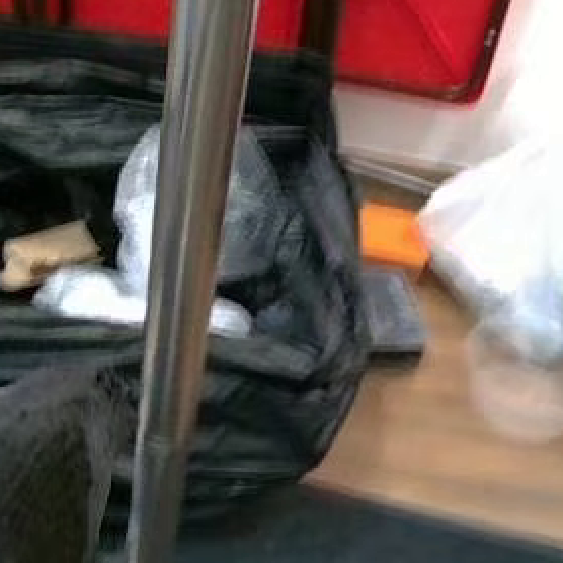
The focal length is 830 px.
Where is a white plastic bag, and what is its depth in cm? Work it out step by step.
Position in the image: (517, 229)
Endpoints: (485, 327), (541, 145)
Apparent size = sqrt((541 - 485)^2 + (327 - 145)^2) = 190 px
Actual size ≈ 23.3 cm
Distance from the camera = focal length * actual size / apparent size = 830 * 23.3 / 190 = 101.8 cm
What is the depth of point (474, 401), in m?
0.94
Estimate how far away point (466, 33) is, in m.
1.07
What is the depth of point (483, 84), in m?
1.10
